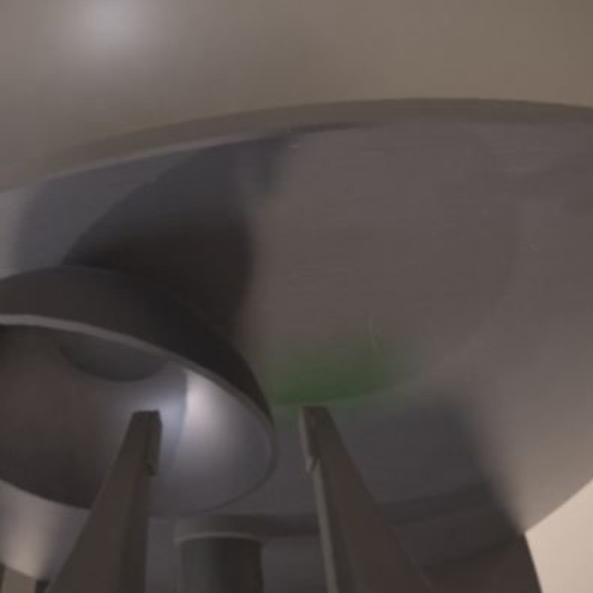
1. Would the tool's pointing direction hit within 1 inch of point (402, 264)? (yes/no)
No.
2. Would the tool's pointing direction hit within 2 inches of the bowl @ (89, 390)? (yes/no)
No.
3. Would the tool's pointing direction hit within 2 inches of point (466, 208)? (yes/no)
No.
4. What forward advance puts the fingertips level with the bowl? I need it in inches.
2.6 inches.
5. Project the fingertip-to-point (402, 264) vector onto the approach axis: how long is it? I need it in inches.
2.5 inches.
6. How far ahead along the tool axis is point (466, 208) from the TCP? I need it in inches.
2.4 inches.
